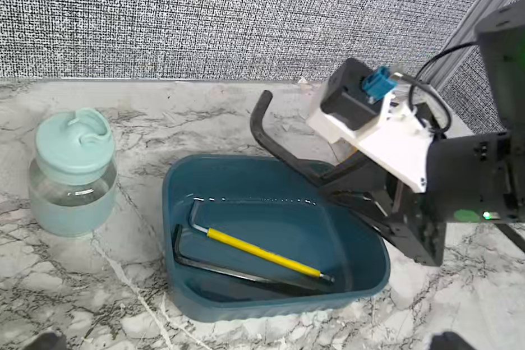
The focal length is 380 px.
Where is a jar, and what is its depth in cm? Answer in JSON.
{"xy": [73, 170], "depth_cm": 31.8}
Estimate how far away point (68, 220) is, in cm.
35.3
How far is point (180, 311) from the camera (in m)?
0.363
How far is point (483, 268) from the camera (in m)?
0.529
